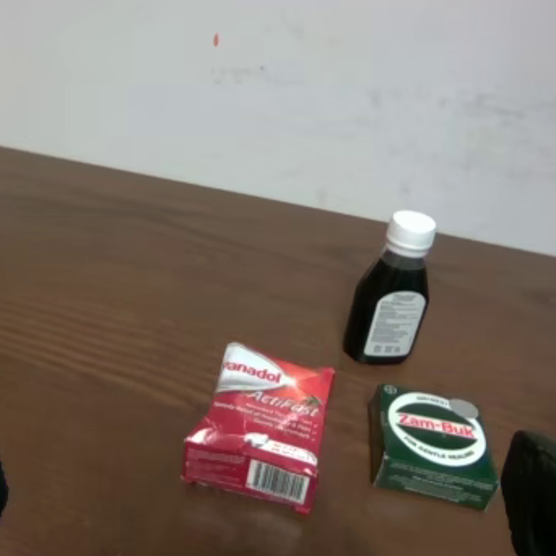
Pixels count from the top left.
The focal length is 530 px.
Prompt: To touch the white cap @ (412, 226) and then the red Panadol packet @ (254, 443), should the gripper travel to the left or right?
Response: left

Prompt: Which would be the incorrect pick if the instruction was 'take the one on the right in this view', the red Panadol packet @ (254, 443) or the white cap @ (412, 226)?
Response: the red Panadol packet

